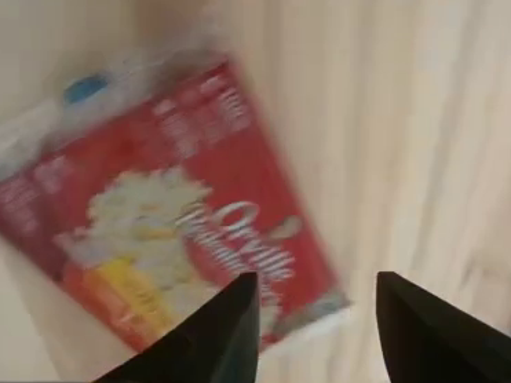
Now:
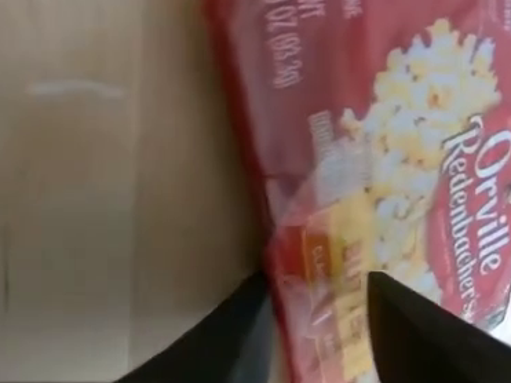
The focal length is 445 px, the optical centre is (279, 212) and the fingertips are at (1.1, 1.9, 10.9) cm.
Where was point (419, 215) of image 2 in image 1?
[179, 260]
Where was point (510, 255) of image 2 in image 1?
[309, 266]
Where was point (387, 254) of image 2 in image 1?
[163, 282]
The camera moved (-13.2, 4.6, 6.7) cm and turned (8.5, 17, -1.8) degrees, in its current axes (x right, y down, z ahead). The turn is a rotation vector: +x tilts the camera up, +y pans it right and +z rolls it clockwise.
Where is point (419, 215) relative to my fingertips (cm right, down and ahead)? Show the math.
Match in image 1: (179, 260)
Lens distortion: small
Corrected for the turn = (179, 260) rotated by (-8.5, -17, 1.8) degrees = (17, 333)
Disparity in x = 17 - 419 = -402 px
Pixels from centre = 17 - 279 = -262 px
Depth = (focal length · move right - pixels from centre · move ahead) / disparity = (445 · (-13.2) - (-262) · 6.7) / (-402) = (-5874 - (-1755.4)) / (-402) = -4118.6 / (-402) = 10.2 cm
Right of the camera = (x - centre x) · depth / focal length = (419 - 279) · 10.2 / 445 = 3.2 cm
Down from the camera = (y - centre y) · depth / focal length = (215 - 212) · 10.2 / 445 = 0.1 cm
From the fingertips = (right, down, depth) - fingertips = (3.2, 0.1, 10.2) - (1.1, 1.9, 10.9) = (2.1, -1.8, -0.7) cm
Would the fingertips close on that exact spot? no
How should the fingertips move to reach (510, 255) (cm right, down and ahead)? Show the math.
Match in image 1: (309, 266)
Lens distortion: small
Corrected for the turn = (309, 266) rotated by (-8.5, -17, 1.8) degrees = (171, 336)
Disparity in x = 171 - 510 = -339 px
Pixels from centre = 171 - 279 = -108 px
Depth = (focal length · move right - pixels from centre · move ahead) / disparity = (445 · (-13.2) - (-108) · 6.7) / (-339) = (-5874 - (-723.6)) / (-339) = -5150.4 / (-339) = 15.2 cm
Right of the camera = (x - centre x) · depth / focal length = (510 - 279) · 15.2 / 445 = 7.9 cm
Down from the camera = (y - centre y) · depth / focal length = (255 - 212) · 15.2 / 445 = 1.5 cm
From the fingertips = (right, down, depth) - fingertips = (7.9, 1.5, 15.2) - (1.1, 1.9, 10.9) = (6.8, -0.4, 4.3) cm
Would the fingertips close on that exact spot? no
